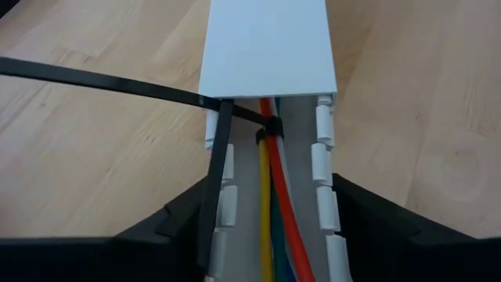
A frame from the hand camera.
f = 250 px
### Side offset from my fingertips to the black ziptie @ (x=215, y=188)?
The left/right displacement of the black ziptie @ (x=215, y=188) relative to the tool tip is 0.8 in left.

